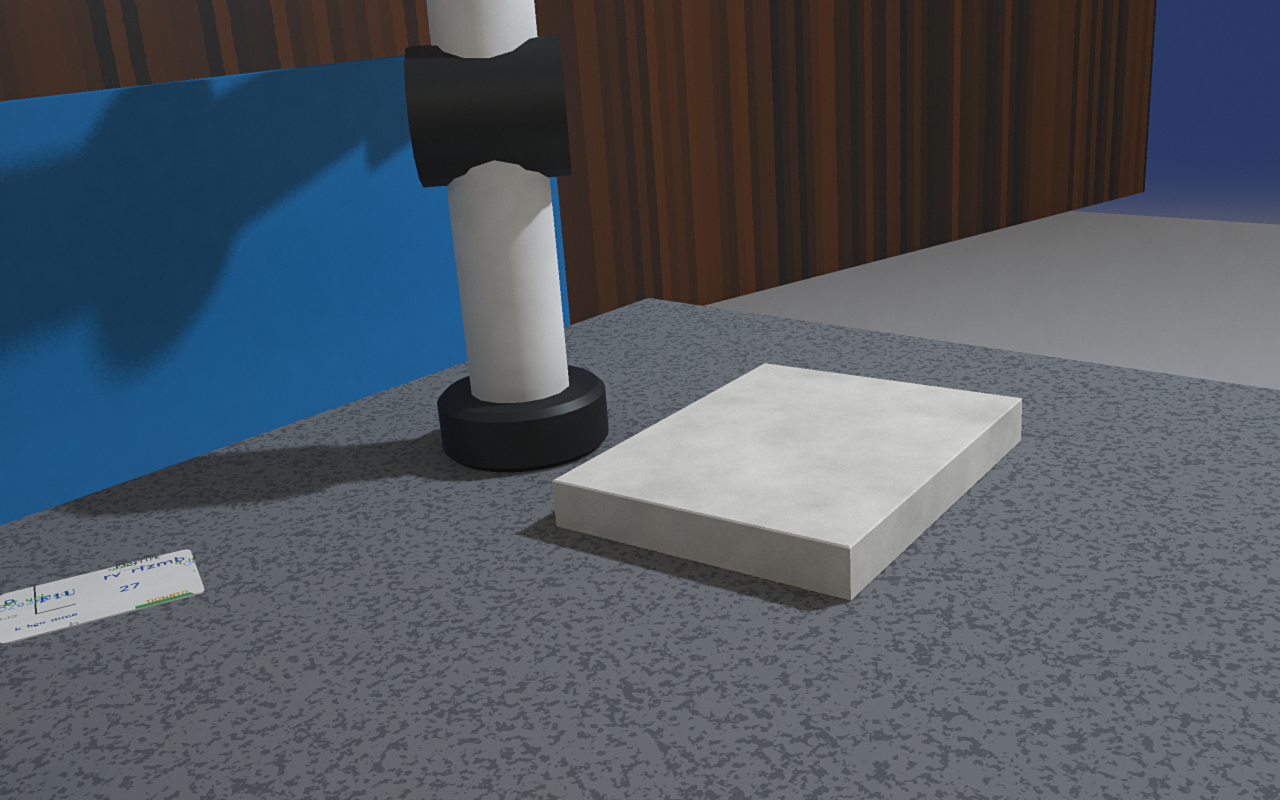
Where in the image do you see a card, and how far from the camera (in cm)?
(97, 595), 56.5 cm

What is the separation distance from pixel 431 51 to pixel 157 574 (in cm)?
29.5

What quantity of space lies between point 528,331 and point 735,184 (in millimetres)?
3178

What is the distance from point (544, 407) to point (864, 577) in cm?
22.2

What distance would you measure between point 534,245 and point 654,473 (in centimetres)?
15.0

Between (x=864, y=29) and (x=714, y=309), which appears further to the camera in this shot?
(x=864, y=29)

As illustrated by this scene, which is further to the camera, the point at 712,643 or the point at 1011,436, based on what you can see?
the point at 1011,436

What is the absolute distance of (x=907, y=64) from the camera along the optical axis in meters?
4.079

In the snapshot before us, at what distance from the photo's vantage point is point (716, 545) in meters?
0.545

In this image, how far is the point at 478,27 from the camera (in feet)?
2.041

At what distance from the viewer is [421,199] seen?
3.172ft

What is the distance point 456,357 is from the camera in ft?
3.350

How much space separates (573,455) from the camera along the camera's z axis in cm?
67.9

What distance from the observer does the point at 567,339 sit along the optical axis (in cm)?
92.3

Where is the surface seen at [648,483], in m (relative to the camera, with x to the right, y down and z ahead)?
(0.004, 0.040, 0.581)

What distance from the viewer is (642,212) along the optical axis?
3583mm

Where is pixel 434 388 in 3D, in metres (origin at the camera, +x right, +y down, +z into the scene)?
(-0.140, -0.008, 0.831)
